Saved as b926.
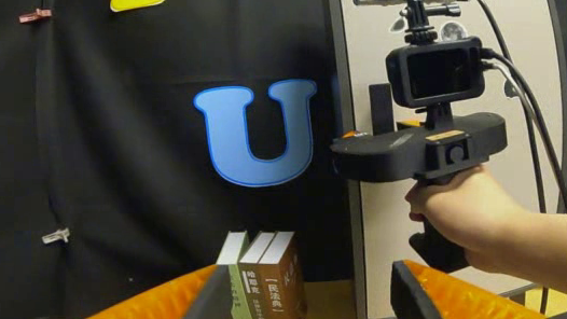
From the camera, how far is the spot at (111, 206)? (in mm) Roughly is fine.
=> The range from the camera to the spot at (111, 206) is 897 mm.
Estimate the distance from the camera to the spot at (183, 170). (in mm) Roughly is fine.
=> The spot at (183, 170) appears at a camera distance of 917 mm.
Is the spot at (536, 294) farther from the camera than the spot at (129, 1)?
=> no
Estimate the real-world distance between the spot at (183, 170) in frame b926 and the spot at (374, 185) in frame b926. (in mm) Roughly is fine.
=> The distance from the spot at (183, 170) in frame b926 to the spot at (374, 185) in frame b926 is 583 mm.
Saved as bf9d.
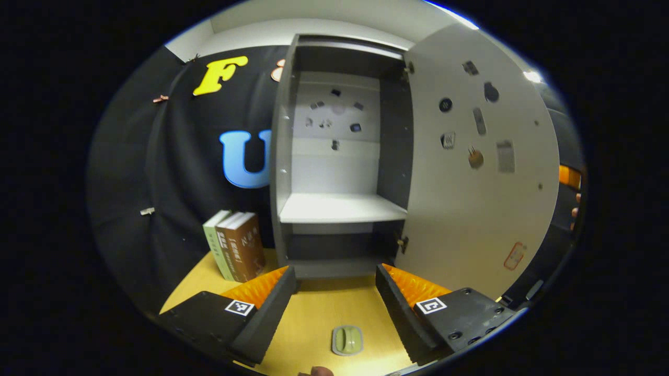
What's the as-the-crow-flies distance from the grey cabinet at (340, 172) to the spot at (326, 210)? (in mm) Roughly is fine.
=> Going straight from the grey cabinet at (340, 172) to the spot at (326, 210) covers 278 mm.
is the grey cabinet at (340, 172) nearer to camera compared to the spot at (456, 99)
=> no
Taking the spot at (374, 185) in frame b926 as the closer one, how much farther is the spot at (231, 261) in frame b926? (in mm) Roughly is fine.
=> The distance from the camera to the spot at (231, 261) in frame b926 exceeds that to the spot at (374, 185) in frame b926 by 111 mm.
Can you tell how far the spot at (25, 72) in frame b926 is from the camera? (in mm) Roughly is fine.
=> The spot at (25, 72) in frame b926 sits 702 mm from the camera.
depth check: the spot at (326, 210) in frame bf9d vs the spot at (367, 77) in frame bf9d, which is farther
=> Of the two, the spot at (326, 210) in frame bf9d and the spot at (367, 77) in frame bf9d, the farther is the spot at (367, 77) in frame bf9d.
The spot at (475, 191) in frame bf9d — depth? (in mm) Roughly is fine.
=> The spot at (475, 191) in frame bf9d has a depth from the camera of 213 mm.
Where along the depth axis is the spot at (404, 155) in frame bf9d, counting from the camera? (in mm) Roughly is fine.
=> The photo places the spot at (404, 155) in frame bf9d at a depth of 486 mm.
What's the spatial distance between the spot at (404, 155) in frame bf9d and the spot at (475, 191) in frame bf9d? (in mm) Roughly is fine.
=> The distance separating the spot at (404, 155) in frame bf9d and the spot at (475, 191) in frame bf9d is roughly 302 mm.
